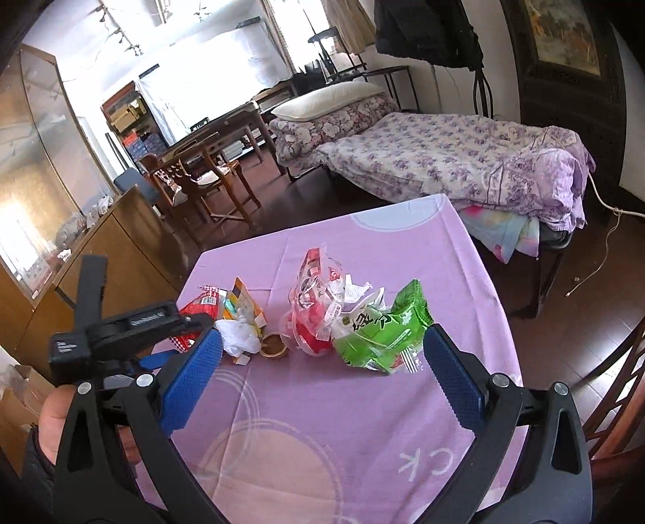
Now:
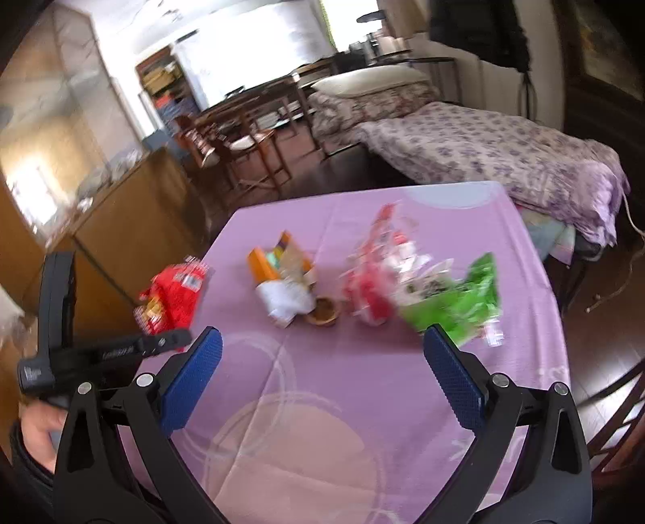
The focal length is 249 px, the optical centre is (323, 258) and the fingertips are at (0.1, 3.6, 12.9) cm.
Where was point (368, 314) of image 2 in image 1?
[308, 348]
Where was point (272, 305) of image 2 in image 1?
[226, 347]
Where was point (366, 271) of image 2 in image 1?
[299, 311]
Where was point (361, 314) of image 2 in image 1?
[302, 348]
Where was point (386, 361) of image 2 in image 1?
[331, 387]
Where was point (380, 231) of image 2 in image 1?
[310, 273]
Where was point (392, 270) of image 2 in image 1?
[324, 307]
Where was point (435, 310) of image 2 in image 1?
[361, 342]
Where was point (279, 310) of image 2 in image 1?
[233, 350]
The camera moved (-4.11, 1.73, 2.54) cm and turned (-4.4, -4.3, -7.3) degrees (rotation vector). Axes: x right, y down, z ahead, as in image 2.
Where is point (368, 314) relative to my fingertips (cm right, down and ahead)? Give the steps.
In image 1: (308, 348)
Lens distortion: small
Corrected for the turn = (308, 348) rotated by (4.4, 4.3, 7.3) degrees = (317, 325)
Shift in x = 317 - 368 = -51 px
Pixels from centre = 317 - 323 = -6 px
Depth = (focal length * move right - pixels from centre * move ahead) / shift = (249 * (-4.11) - (-6) * 2.54) / (-51) = (-1023.39 - (-15.24)) / (-51) = -1008.15 / (-51) = 19.8 cm
Right of the camera: about 3.7 cm
Down from the camera: about 4.5 cm
From the fingertips = (right, down, depth) - fingertips = (3.7, 4.5, 19.8) - (0.1, 3.6, 12.9) = (3.6, 0.9, 6.9) cm
Is that point where the fingertips would close? no
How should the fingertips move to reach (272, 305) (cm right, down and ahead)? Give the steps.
In image 1: (226, 347)
Lens distortion: too large to triangulate
Depth: about 20.5 cm
Right of the camera = (x - centre x) * depth / focal length = (272 - 323) * 20.5 / 249 = -4.2 cm
Down from the camera = (y - centre y) * depth / focal length = (305 - 258) * 20.5 / 249 = 3.9 cm
From the fingertips = (right, down, depth) - fingertips = (-4.2, 3.9, 20.5) - (0.1, 3.6, 12.9) = (-4.3, 0.3, 7.6) cm
Is that point where the fingertips would close? no
